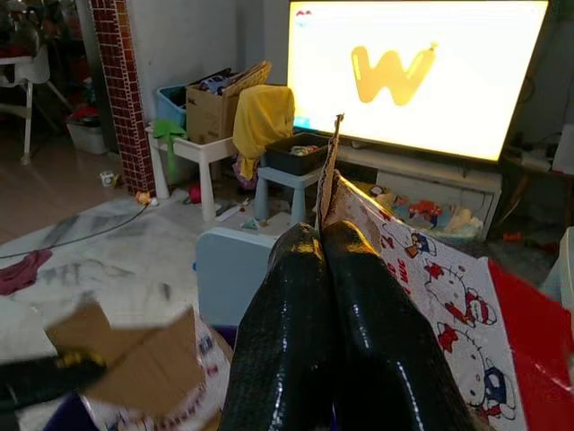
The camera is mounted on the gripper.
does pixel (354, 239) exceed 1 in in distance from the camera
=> yes
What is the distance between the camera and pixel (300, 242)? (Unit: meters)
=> approx. 0.077 m
